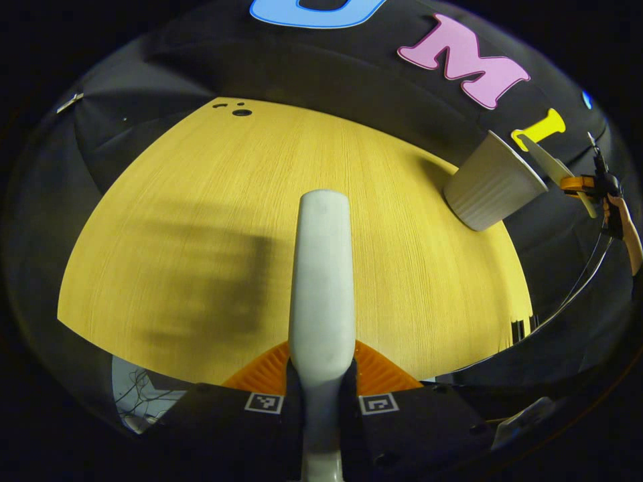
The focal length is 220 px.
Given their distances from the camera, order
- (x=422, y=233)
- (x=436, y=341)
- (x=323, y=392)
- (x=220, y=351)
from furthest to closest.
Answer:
(x=422, y=233) → (x=436, y=341) → (x=220, y=351) → (x=323, y=392)

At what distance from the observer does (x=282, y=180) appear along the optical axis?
332 millimetres

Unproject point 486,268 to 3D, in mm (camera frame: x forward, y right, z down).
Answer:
(398, 395, 71)

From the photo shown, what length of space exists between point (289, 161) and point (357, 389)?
38.6 cm

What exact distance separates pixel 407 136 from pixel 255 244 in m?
0.59

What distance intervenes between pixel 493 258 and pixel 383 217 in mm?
370

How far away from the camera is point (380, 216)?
14.14 inches

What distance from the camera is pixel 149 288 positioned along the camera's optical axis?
18.2 cm

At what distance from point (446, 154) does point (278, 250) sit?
670 mm

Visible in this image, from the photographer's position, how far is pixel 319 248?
0.13 metres

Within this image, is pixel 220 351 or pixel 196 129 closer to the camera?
pixel 220 351

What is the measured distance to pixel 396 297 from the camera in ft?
0.93

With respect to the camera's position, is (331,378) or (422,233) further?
(422,233)

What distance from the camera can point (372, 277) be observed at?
0.947ft

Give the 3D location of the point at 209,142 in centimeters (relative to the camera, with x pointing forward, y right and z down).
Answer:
(33.5, -21.7, -22.0)

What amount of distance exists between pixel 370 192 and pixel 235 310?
12.55 inches

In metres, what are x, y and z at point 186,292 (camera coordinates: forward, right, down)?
(0.197, -0.149, 0.065)

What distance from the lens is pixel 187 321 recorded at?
0.592ft

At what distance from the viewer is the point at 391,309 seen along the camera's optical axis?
270mm

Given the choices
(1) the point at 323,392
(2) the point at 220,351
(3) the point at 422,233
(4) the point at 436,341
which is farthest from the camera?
(3) the point at 422,233

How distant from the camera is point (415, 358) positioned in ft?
0.77

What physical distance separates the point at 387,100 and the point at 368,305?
0.56 meters

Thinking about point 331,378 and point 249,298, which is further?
point 249,298
